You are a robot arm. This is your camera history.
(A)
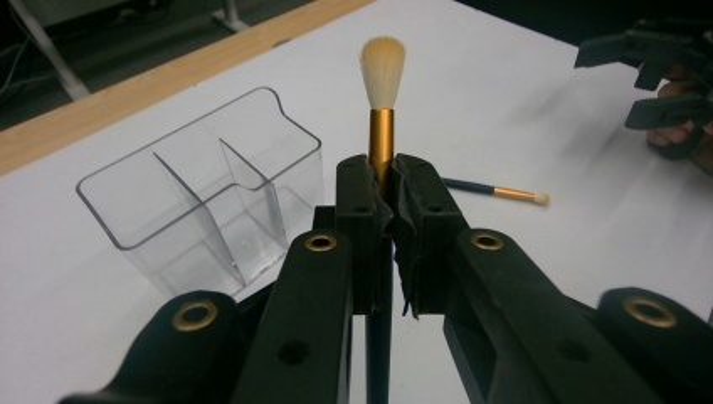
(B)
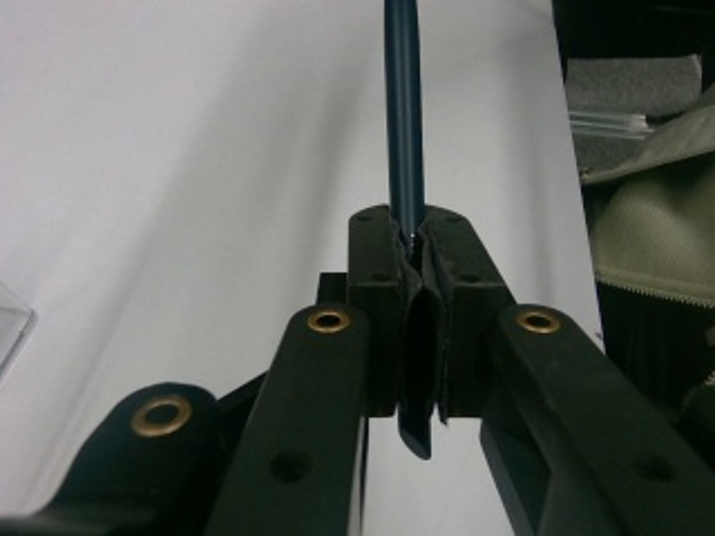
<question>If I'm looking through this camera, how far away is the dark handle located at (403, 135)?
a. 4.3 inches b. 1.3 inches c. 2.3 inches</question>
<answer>a. 4.3 inches</answer>
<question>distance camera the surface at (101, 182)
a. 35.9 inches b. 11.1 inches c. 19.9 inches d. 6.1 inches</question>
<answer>b. 11.1 inches</answer>
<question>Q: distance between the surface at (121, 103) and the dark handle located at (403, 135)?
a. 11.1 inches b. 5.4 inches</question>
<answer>a. 11.1 inches</answer>
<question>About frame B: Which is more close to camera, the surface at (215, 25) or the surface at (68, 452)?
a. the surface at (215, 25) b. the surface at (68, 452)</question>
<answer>b. the surface at (68, 452)</answer>
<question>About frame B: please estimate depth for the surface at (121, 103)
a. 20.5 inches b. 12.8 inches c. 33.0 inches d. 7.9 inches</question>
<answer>b. 12.8 inches</answer>
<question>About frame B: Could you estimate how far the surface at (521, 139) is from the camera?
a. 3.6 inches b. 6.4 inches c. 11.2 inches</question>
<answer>c. 11.2 inches</answer>
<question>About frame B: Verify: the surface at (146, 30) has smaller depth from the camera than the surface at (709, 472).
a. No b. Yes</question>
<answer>a. No</answer>
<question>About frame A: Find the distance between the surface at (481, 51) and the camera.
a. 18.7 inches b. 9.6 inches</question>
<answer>a. 18.7 inches</answer>
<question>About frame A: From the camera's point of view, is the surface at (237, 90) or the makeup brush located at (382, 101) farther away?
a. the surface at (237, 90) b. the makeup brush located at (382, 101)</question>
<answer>a. the surface at (237, 90)</answer>
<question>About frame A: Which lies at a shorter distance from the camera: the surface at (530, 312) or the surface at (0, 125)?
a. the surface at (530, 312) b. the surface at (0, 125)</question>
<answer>a. the surface at (530, 312)</answer>
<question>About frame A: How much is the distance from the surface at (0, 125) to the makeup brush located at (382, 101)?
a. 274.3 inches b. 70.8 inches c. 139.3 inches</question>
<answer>b. 70.8 inches</answer>
